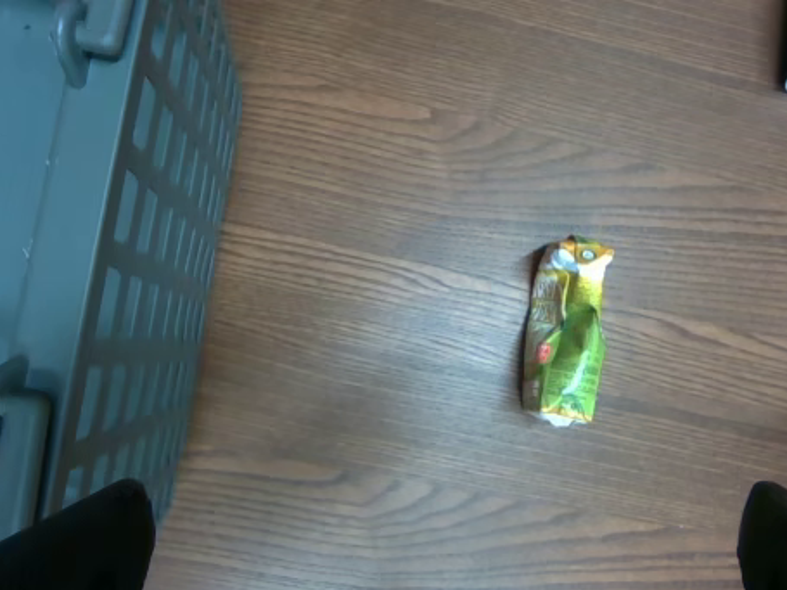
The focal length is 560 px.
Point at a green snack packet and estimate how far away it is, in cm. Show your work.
Position in the image: (564, 343)
Edge pixels: (557, 426), (574, 236)
Size in pixels = √((574 − 557)² + (426 − 236)²) = 191 px
Real size ≈ 13.6 cm
Distance = focal length × real size / size in pixels = 560 × 13.6 / 191 = 39.9 cm
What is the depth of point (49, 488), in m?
0.169
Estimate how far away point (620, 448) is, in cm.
43.7
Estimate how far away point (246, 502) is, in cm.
40.5
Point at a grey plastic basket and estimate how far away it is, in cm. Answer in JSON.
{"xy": [52, 210], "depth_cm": 17.6}
